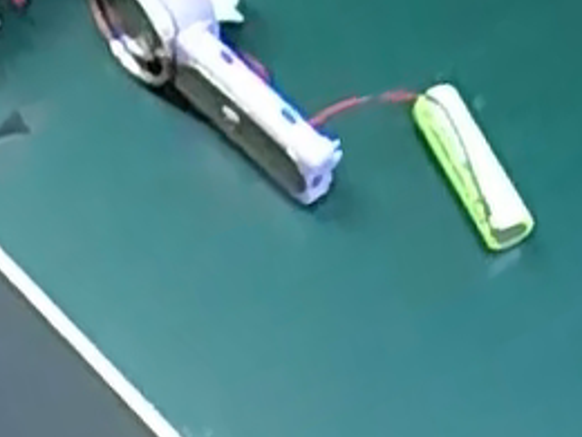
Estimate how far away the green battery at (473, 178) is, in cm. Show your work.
Edge pixels: (426, 89), (517, 246)
Physical size ≈ 5.2 cm
Apparent size = √((517 − 426)² + (246 − 89)²) = 181 px
Focal length ≈ 1370 px
Depth = focal length × physical size / apparent size = 1370 × 5.2 / 181 = 39.4 cm
